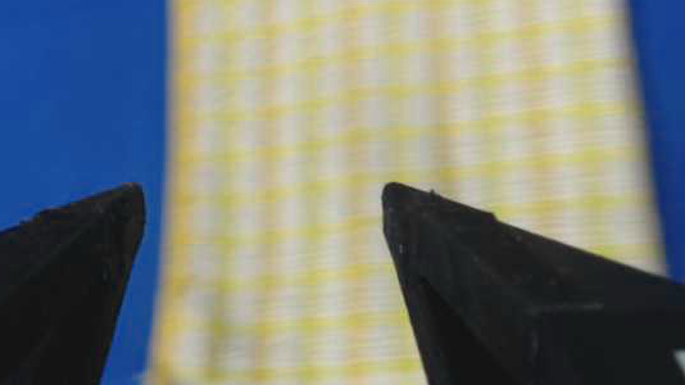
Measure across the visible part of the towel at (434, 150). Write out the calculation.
Real size ~ 14.0 cm
Opposite edges: (169, 150), (645, 150)
Size in pixels = 645 - 169 = 476 px
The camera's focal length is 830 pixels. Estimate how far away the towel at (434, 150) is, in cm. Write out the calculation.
Depth = focal length * real size / size in pixels = 830 * 14.0 / 476 = 24.4 cm
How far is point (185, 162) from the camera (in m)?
0.26
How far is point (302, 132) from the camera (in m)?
0.25
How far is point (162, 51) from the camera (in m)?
0.27
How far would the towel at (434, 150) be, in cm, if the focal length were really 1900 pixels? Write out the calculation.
Depth = focal length * real size / size in pixels = 1900 * 14.0 / 476 = 55.9 cm
